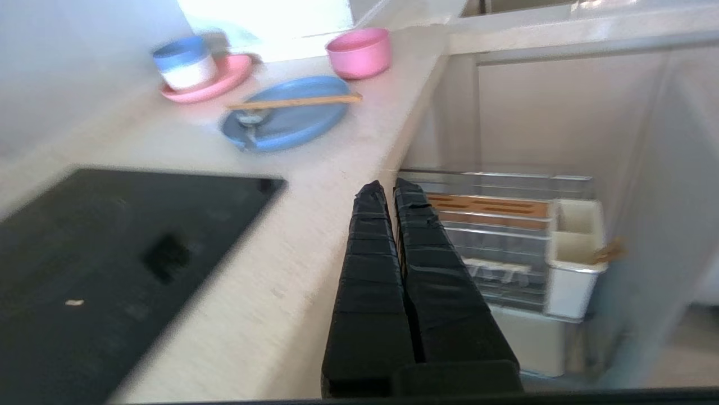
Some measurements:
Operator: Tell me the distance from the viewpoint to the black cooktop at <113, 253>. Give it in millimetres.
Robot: about 393 millimetres
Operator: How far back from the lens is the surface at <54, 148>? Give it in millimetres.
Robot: about 668 millimetres
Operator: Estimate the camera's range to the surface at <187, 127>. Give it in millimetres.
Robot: about 647 millimetres
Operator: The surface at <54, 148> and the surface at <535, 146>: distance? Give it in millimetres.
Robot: about 958 millimetres
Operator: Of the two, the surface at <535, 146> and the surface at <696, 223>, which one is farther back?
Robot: the surface at <535, 146>
